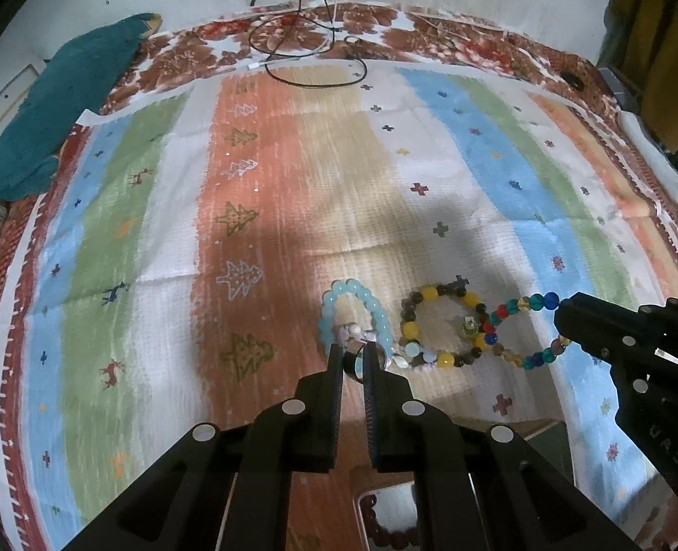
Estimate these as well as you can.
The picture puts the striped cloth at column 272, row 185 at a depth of 28.3 cm.
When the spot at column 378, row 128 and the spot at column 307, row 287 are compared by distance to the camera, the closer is the spot at column 307, row 287.
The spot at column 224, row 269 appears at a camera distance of 23.5 cm.
